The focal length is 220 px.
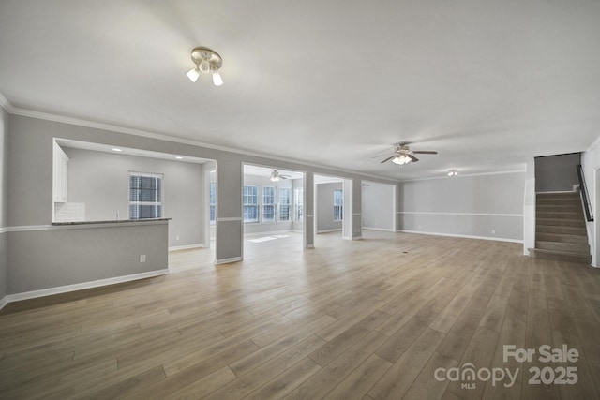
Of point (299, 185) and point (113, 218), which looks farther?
point (299, 185)

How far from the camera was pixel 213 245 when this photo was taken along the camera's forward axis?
6.96 meters

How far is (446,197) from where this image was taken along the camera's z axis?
31.1ft

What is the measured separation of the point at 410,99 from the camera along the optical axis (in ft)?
8.79

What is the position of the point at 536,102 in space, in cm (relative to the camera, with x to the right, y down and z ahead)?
(291, -120, 270)

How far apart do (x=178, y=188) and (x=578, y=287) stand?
8.69 metres

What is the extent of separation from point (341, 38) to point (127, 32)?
5.28 ft

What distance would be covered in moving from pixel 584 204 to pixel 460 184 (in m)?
3.78

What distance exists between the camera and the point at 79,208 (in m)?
4.83

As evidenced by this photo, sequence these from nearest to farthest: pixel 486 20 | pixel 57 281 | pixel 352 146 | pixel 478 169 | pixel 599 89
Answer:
pixel 486 20
pixel 599 89
pixel 57 281
pixel 352 146
pixel 478 169

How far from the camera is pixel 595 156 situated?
444 centimetres

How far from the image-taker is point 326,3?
4.59 ft

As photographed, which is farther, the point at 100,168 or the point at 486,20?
the point at 100,168

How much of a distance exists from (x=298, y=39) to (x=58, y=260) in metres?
4.40

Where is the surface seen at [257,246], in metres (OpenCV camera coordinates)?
(-1.34, 1.48, 6.91)

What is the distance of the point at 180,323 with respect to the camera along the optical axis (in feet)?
7.95

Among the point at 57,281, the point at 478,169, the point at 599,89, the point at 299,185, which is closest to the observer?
the point at 599,89

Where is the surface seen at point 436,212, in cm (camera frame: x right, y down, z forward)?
(606, 54, 976)

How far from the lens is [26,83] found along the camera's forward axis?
2381mm

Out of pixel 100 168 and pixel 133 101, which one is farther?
pixel 100 168

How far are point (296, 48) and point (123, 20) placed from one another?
1.24 metres

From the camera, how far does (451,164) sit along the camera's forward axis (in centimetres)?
685

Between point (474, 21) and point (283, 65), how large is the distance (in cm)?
145
